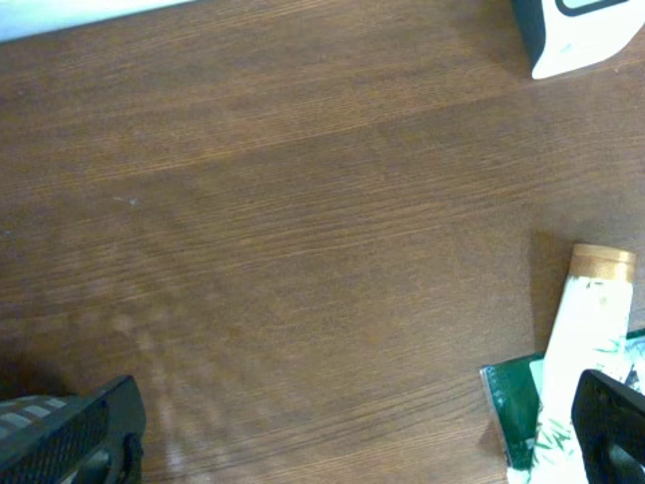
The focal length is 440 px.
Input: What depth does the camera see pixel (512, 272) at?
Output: 38.0 cm
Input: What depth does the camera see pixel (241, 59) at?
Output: 40.9 cm
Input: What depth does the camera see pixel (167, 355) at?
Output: 39.5 cm
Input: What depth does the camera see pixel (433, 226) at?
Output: 38.7 cm
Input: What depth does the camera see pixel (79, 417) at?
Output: 7.9 cm
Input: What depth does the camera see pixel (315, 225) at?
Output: 39.5 cm
